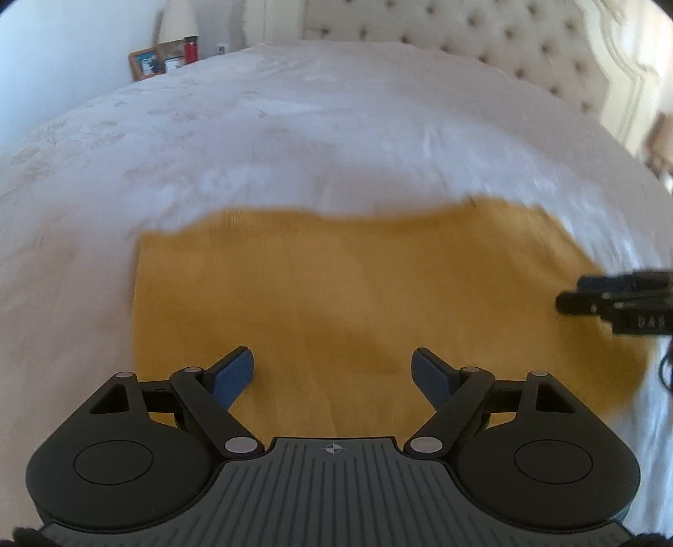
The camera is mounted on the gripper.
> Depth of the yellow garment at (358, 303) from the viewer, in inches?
I'd say 7.8 inches.
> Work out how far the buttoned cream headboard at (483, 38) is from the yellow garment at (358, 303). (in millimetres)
It comes to 1176 millimetres.
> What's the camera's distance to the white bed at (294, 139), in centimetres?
Close to 36.3 centimetres.
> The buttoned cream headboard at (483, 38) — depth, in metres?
Close to 0.759 metres.
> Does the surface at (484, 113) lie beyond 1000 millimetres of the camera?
no
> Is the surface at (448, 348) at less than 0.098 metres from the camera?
no
